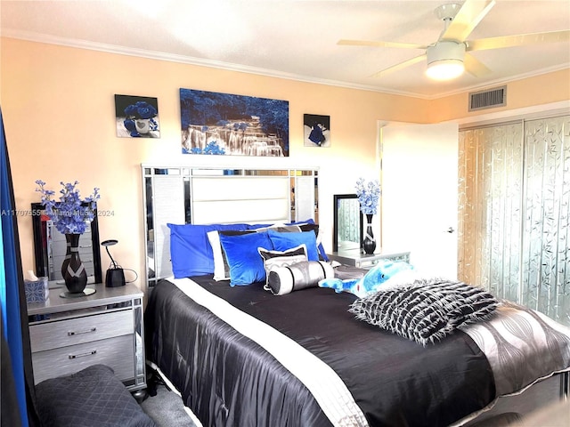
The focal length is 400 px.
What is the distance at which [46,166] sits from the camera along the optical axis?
9.07 ft

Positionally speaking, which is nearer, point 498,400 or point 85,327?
point 498,400

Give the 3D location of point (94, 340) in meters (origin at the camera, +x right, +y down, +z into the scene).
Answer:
(-1.19, 0.79, 2.48)

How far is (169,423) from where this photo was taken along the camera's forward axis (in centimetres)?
234

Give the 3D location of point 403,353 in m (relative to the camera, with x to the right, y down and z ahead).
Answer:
(0.48, 0.57, 1.62)

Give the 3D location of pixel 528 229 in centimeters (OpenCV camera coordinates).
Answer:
(245, 17, 398)

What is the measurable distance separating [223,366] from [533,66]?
371 centimetres

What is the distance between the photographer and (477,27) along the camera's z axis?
264 cm

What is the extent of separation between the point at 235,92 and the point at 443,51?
1.84 meters

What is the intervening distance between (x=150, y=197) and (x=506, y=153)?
3556 millimetres

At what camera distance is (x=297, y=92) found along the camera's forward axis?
3828mm

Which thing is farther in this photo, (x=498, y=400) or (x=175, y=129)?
(x=175, y=129)

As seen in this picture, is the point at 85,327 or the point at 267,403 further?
the point at 85,327

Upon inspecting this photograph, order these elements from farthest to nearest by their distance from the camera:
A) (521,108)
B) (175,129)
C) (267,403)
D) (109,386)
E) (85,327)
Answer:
(521,108)
(175,129)
(85,327)
(109,386)
(267,403)

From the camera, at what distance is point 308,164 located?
3.93 metres

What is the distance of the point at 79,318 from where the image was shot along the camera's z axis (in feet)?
7.96

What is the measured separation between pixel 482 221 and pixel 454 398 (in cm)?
326

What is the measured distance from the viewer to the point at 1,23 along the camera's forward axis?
8.18ft

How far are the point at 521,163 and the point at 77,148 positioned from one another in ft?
13.3

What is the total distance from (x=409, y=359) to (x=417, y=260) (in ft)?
9.39

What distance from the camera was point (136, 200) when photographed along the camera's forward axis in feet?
10.1

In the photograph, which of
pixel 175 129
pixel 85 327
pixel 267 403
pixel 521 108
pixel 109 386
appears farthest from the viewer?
pixel 521 108

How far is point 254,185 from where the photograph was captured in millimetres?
3586
